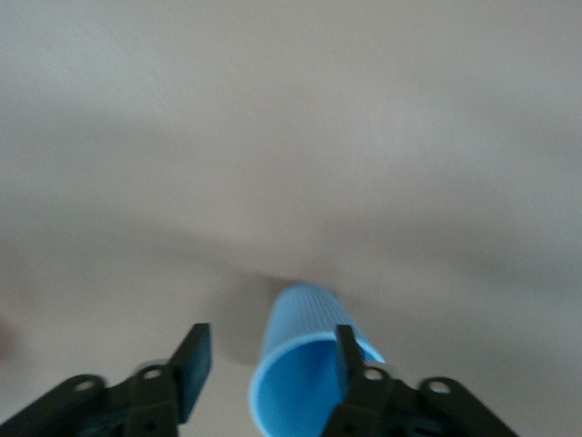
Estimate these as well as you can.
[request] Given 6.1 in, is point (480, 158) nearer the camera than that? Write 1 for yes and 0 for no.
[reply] 0
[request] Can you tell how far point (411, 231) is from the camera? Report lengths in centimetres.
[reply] Approximately 28 cm.
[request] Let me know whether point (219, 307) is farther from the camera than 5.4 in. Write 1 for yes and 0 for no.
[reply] 1
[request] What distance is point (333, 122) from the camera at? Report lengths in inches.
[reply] That's 10 in.
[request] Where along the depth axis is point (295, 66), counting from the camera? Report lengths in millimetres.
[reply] It's roughly 252 mm from the lens.
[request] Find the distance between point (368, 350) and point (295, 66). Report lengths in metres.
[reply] 0.20 m or so.
